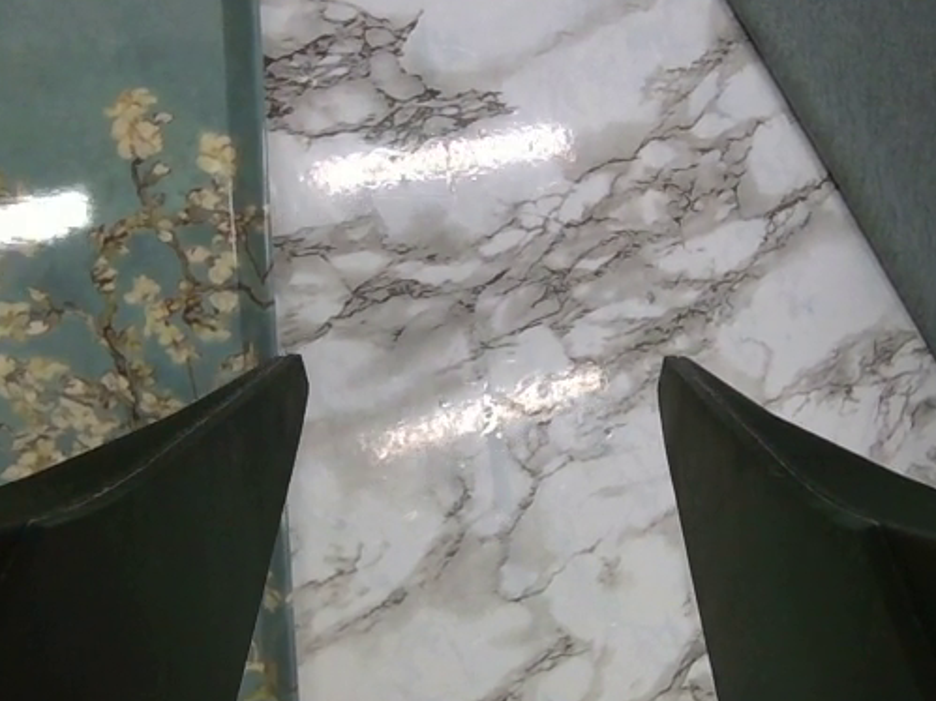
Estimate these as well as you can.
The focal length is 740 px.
(1) Should the TCP slide left or right to align with the floral tray at [87, 244]?
Solution: Looks like left.
(2) Depth reading at the floral tray at [87, 244]? Round it.
Solution: 26 cm or so.
